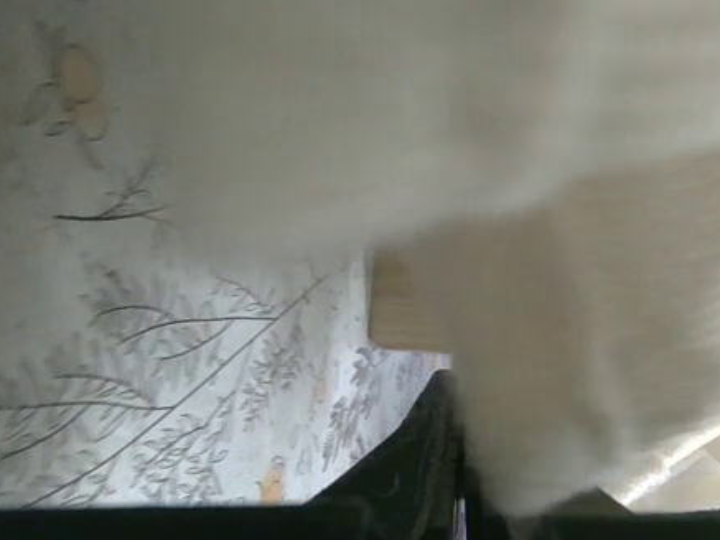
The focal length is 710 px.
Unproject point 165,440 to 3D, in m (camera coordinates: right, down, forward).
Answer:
(-0.041, 0.037, 0.162)

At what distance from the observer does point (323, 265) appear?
258 millimetres

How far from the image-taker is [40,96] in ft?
0.41

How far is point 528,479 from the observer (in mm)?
81

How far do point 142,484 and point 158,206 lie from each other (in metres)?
0.06

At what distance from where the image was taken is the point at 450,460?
0.09 m

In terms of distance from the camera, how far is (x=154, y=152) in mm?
156

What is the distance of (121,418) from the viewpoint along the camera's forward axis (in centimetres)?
14.7

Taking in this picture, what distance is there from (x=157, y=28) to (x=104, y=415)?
7.8 centimetres

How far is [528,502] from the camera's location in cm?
7.7

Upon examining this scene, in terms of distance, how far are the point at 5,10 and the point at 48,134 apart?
19 mm

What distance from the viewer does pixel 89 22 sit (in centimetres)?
13.6

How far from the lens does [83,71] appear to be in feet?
0.44

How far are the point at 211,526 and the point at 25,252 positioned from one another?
0.329ft

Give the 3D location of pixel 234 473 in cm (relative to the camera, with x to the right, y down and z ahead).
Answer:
(-3.2, 5.4, 19.4)

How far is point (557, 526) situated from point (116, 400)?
12.7cm

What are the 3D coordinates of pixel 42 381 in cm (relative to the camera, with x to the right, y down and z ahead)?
(-5.1, 1.9, 12.6)
